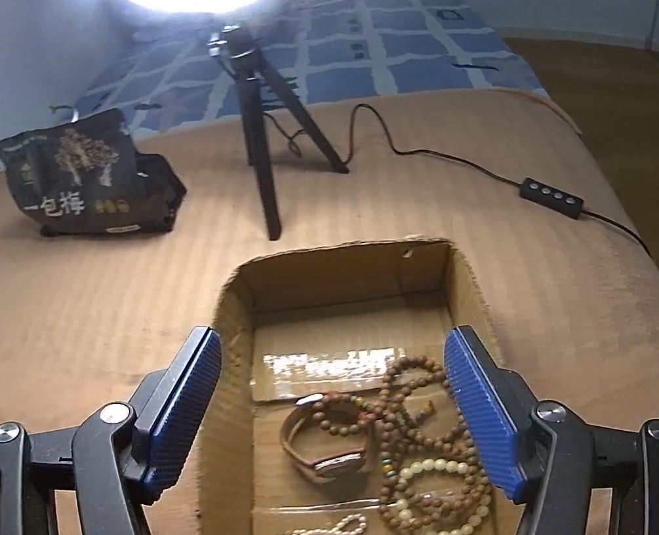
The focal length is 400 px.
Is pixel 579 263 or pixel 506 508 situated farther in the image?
pixel 579 263

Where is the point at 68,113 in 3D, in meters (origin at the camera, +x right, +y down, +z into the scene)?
(-0.643, -0.360, 0.784)

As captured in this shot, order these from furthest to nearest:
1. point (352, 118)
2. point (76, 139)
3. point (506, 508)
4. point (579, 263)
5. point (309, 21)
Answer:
point (309, 21), point (352, 118), point (76, 139), point (579, 263), point (506, 508)

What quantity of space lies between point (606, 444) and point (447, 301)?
0.239 m

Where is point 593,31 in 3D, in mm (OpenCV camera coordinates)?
(1190, -1016, 1282)

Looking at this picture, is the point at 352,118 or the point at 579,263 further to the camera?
the point at 352,118

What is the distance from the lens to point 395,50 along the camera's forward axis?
2.167 ft

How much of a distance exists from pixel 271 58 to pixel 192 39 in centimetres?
33.6

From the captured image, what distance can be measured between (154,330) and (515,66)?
66.6 cm

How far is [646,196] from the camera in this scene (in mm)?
774

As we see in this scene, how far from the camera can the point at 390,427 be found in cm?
24.1

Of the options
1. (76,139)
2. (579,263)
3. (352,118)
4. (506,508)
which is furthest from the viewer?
(352,118)

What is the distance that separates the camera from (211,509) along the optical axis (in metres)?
0.193

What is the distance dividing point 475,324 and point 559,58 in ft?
5.007

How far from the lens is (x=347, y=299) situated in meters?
0.321

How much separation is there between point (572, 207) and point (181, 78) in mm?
727

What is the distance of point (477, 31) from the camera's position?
0.701 metres

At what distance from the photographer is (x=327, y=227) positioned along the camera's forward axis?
394 millimetres

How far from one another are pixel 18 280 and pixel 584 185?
2.271ft

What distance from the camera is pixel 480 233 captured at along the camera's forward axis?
0.357 m

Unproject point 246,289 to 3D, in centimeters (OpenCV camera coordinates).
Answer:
(-6.2, 1.7, 30.1)

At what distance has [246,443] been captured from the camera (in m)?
0.256

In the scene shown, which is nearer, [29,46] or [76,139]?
[76,139]
